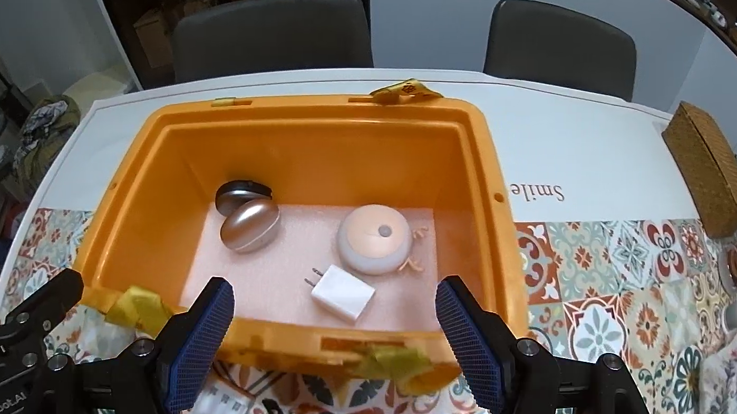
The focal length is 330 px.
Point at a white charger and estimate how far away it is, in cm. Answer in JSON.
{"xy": [339, 291], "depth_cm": 27.3}
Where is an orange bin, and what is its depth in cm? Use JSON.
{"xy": [325, 151], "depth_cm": 28.5}
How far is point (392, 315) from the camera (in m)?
0.28
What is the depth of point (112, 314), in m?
0.16
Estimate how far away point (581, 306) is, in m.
0.27
